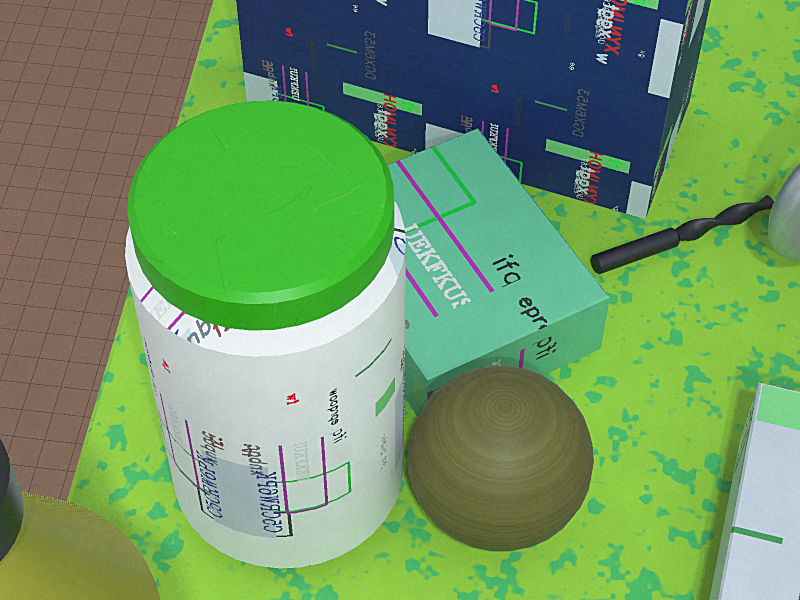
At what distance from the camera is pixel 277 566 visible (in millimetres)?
495

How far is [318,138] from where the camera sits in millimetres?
422

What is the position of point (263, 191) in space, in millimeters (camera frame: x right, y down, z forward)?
(-35, -28, 411)

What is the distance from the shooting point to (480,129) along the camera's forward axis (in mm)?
582

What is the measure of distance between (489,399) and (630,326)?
0.103m

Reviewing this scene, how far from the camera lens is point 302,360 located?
16.10 inches

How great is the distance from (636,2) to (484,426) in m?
0.146

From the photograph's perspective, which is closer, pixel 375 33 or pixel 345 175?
pixel 345 175

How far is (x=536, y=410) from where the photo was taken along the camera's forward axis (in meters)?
0.472

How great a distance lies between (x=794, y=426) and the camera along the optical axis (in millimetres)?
491

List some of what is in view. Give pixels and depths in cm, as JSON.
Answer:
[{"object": "jar", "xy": [273, 327], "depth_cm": 40.0}, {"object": "box", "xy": [485, 272], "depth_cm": 53.4}]

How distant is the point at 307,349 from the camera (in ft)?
1.332

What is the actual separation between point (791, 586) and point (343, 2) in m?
0.247

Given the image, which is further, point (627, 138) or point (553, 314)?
point (627, 138)

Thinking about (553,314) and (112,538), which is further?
(553,314)

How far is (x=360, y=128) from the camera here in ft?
1.989

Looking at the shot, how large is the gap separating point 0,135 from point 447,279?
3.998 ft

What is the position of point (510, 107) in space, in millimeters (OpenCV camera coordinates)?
(39, -68, 568)
